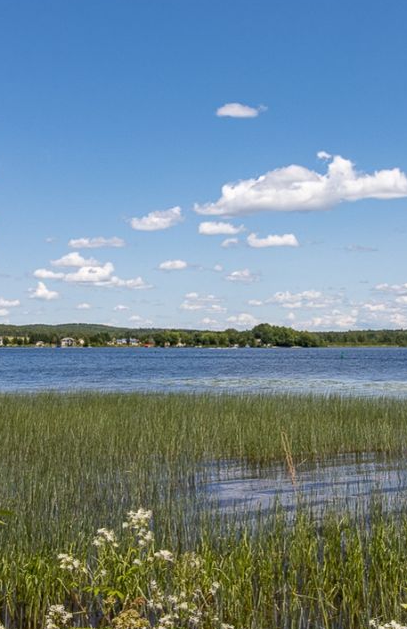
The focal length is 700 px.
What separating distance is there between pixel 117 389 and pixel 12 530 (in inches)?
1231

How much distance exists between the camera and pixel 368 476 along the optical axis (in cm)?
1427

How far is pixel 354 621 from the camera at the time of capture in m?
6.91

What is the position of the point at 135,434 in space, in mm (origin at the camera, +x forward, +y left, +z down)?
(18511, 1790, 3175)

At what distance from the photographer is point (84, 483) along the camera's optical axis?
13.3 meters

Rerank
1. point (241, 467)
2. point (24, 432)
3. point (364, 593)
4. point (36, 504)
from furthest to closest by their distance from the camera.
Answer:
point (24, 432) → point (241, 467) → point (36, 504) → point (364, 593)

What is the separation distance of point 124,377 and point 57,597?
5510 cm

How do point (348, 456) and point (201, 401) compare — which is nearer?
point (348, 456)

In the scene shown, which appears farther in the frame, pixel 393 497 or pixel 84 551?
pixel 393 497

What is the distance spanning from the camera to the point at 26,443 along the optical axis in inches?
704

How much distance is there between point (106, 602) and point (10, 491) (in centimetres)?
816

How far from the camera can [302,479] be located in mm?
14348

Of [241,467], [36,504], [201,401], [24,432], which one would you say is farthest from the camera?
[201,401]

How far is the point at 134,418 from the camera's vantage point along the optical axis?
2133 cm

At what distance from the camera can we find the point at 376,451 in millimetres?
17874

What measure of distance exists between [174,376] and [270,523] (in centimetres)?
5246

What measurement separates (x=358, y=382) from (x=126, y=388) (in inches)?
691

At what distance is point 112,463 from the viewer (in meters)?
15.4

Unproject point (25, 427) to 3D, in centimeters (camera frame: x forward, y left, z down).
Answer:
(2011, 508, 324)

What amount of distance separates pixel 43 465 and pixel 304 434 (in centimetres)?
726

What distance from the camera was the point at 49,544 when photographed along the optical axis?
340 inches

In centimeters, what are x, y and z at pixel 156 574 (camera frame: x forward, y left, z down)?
(767, 51, 285)
